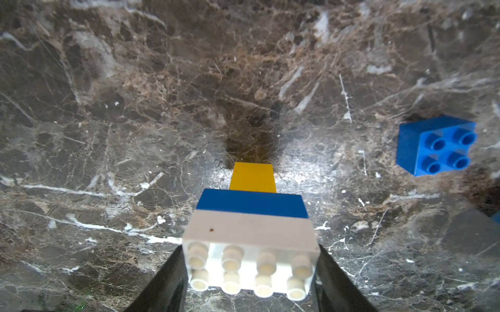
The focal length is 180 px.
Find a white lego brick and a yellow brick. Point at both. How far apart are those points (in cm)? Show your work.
White lego brick: pixel (249, 241), depth ≈ 8.1 cm
Yellow brick: pixel (252, 178), depth ≈ 13.3 cm
Gap across the image ≈ 2.2 cm
Depth gap = 13.3 - 8.1 = 5.2 cm
Total distance = √(gap across the image² + depth gap²) = √(2.2² + 5.2²) = 5.6 cm
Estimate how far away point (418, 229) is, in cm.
16.9
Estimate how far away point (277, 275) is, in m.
0.083
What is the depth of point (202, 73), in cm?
12.3
